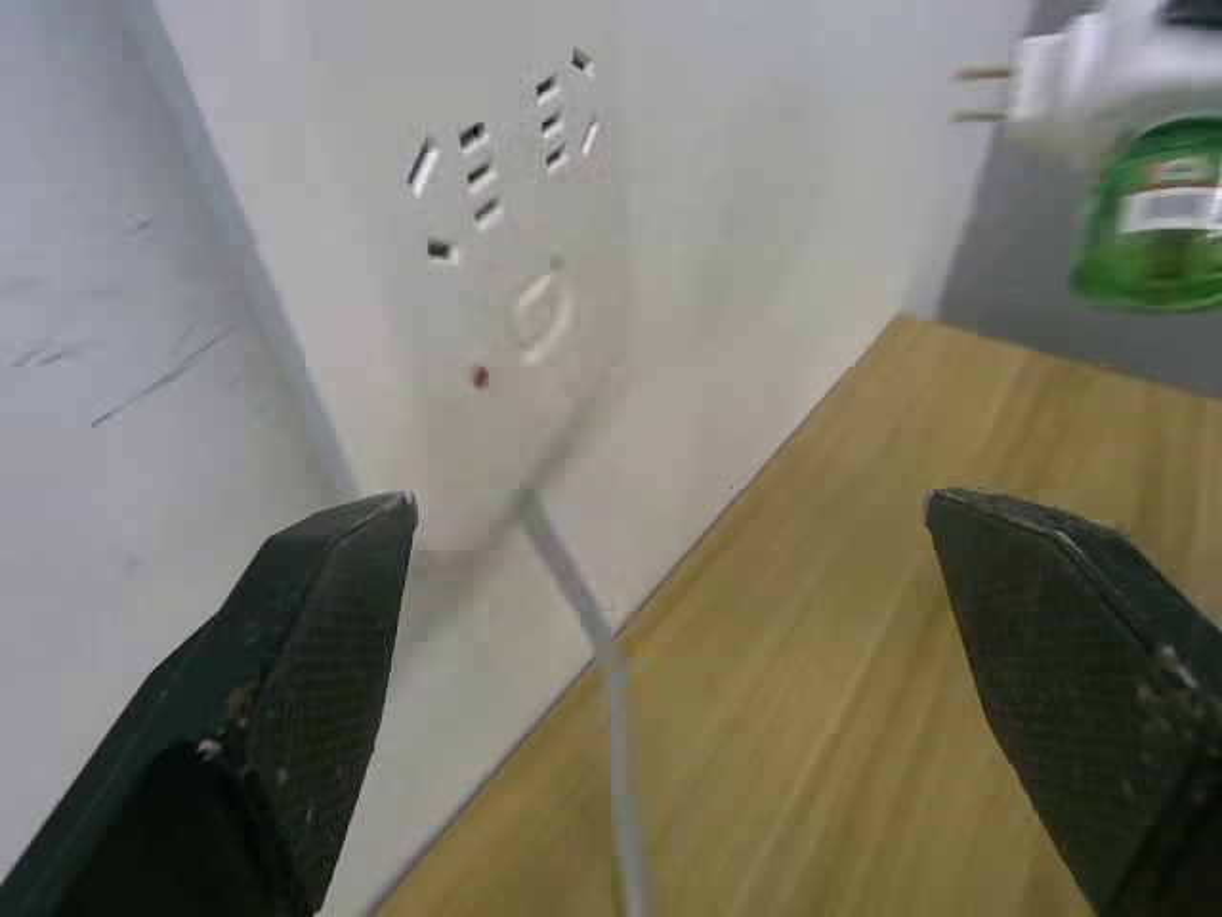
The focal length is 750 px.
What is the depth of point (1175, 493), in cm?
43.7
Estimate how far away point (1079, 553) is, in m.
0.073
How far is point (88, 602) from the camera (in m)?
0.138
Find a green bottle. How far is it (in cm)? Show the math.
Pixel: (1152, 249)
Edge pixels: (1147, 132), (1147, 310)
Apparent size = 310 - 132 = 178 px
Physical size ~ 4.6 cm
Distance from the camera = focal length * physical size / apparent size = 750 * 4.6 / 178 = 19.4 cm
